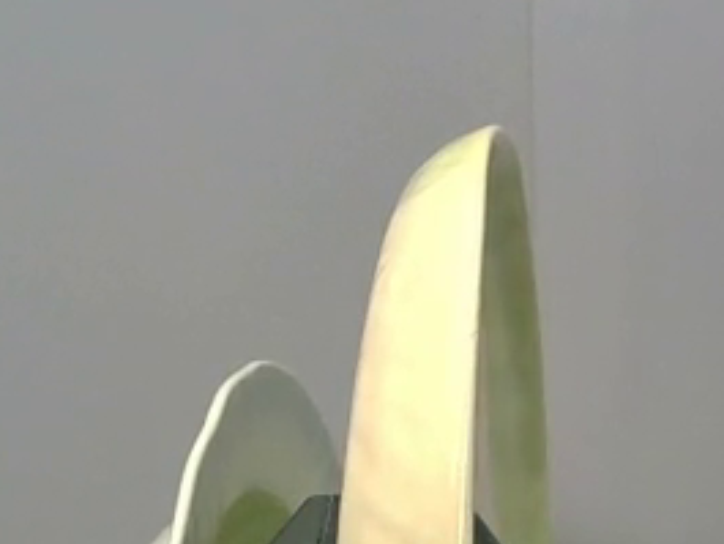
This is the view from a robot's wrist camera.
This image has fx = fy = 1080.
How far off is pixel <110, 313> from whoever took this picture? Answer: 0.446m
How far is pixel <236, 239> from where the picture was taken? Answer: 0.483m
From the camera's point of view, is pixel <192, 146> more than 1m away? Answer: nope
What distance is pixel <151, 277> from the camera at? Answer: 0.456m
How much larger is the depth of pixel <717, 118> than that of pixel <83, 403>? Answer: 0.133m
